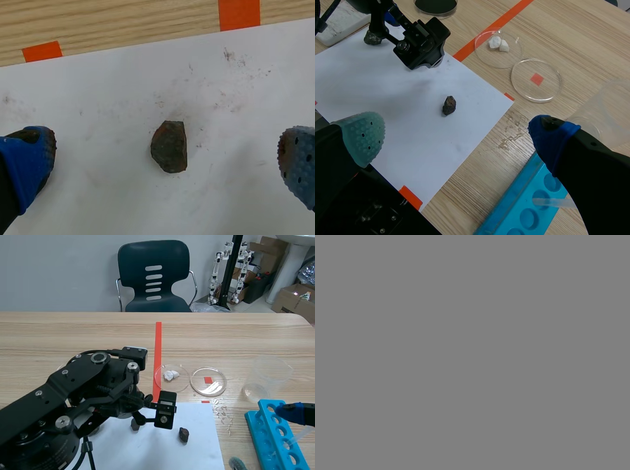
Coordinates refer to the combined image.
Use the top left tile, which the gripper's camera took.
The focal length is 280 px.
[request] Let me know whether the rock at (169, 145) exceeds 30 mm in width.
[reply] no
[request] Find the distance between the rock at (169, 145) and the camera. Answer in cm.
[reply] 13.9 cm
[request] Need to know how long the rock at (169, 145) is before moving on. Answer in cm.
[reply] 2.9 cm
